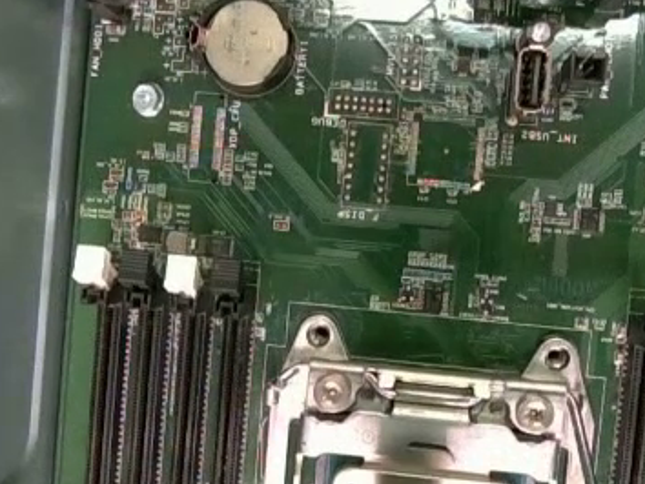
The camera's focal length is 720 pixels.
### What distance separates pixel (485,159) from the camera? (in m)
about 0.167 m

### Give the depth of pixel (334,443) relative to the camera. (in m)
about 0.163 m

### How far back from the lens is pixel (476,424)? (in m)
about 0.160 m

### Kindly provide the distance between pixel (334,443) and pixel (254,108). (in m)
about 0.080 m

### Measure pixel (440,0) to pixel (159,57), straight line. (in m)
about 0.068 m

### If I'm looking through this camera, how far away is pixel (254,108)? (in m)
about 0.173 m

